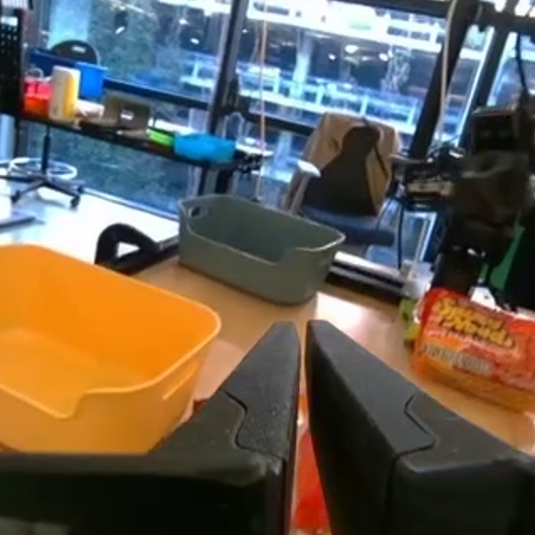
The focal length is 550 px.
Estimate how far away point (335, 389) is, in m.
0.080
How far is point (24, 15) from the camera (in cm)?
210.3
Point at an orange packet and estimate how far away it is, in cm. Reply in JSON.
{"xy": [487, 350], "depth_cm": 53.8}
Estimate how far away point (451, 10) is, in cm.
111.3
